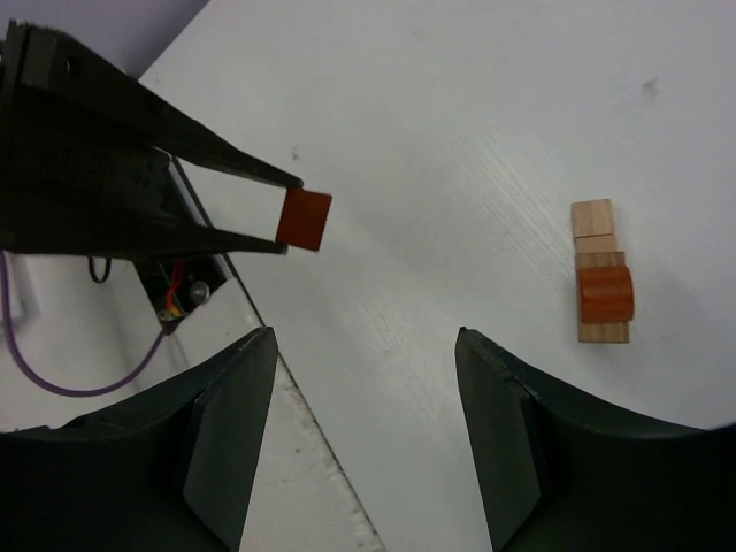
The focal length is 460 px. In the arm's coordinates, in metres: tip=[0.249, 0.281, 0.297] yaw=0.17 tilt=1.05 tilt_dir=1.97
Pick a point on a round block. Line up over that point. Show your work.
Round block: pixel (604, 286)
Going straight down, the gripper lands at: (486, 342)
Gap right in the image ≈ 0.089 m
Gap up in the image ≈ 0.032 m
Image right, in the arm's axes = (cos(yaw), sin(yaw)) = (cos(0.17), sin(0.17)) = (0.986, 0.169)
Image up, in the arm's axes = (-sin(yaw), cos(yaw)) = (-0.169, 0.986)
Move = gap right * image right + gap up * image up = 0.089 * (0.986, 0.169) + 0.032 * (-0.169, 0.986) = (0.082, 0.047) m
Goal = tip + move = (0.249, 0.281) + (0.082, 0.047) = (0.331, 0.328) m
Distance to move = sqrt(0.082^2 + 0.047^2) = 0.095 m
Already lined up (within 0.02 m)? 0.095 >= 0.02, so no
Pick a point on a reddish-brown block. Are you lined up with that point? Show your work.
Reddish-brown block: pixel (305, 209)
Going straight down, the gripper lands at: (486, 342)
Gap right in the image ≈ -0.058 m
Gap up in the image ≈ 0.068 m
Image right, in the arm's axes = (cos(yaw), sin(yaw)) = (cos(0.17), sin(0.17)) = (0.986, 0.169)
Image up, in the arm's axes = (-sin(yaw), cos(yaw)) = (-0.169, 0.986)
Move = gap right * image right + gap up * image up = -0.058 * (0.986, 0.169) + 0.068 * (-0.169, 0.986) = (-0.069, 0.057) m
Goal = tip + move = (0.249, 0.281) + (-0.069, 0.057) = (0.180, 0.338) m
Distance to move = sqrt((-0.069)^2 + 0.057^2) = 0.089 m
Lined up (within 0.02 m)? 0.089 >= 0.02, so no
